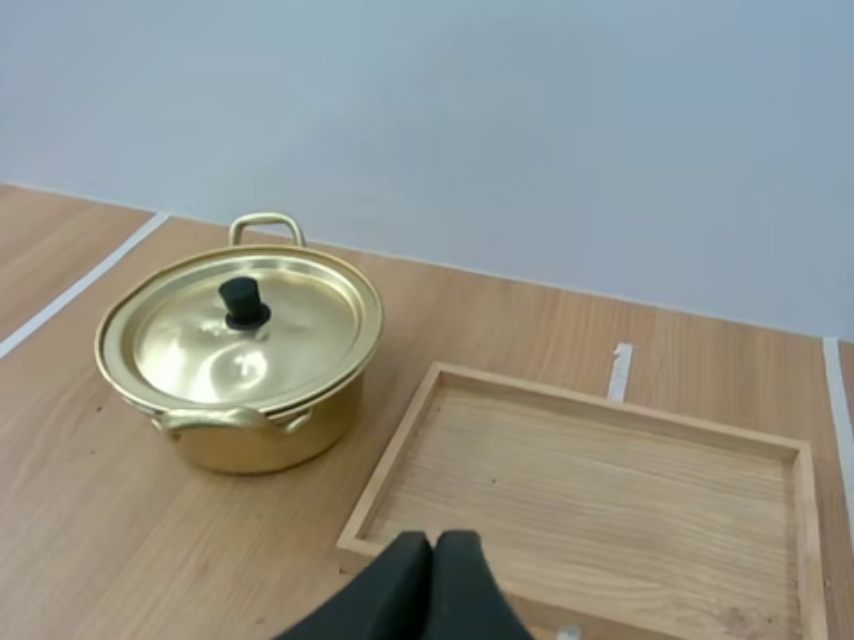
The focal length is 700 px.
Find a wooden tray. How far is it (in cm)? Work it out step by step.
Position in the image: (647, 528)
Edge pixels: (380, 457), (821, 573)
Size in pixels = sqrt((821 - 380)**2 + (573 - 457)**2) = 456 px
Real size ~ 26.1 cm
Distance from the camera = focal length * real size / size in pixels = 700 * 26.1 / 456 = 40.1 cm
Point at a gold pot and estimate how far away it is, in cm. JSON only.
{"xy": [243, 347], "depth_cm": 41.2}
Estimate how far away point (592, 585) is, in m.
0.383
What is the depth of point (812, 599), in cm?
36.8
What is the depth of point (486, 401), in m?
0.483
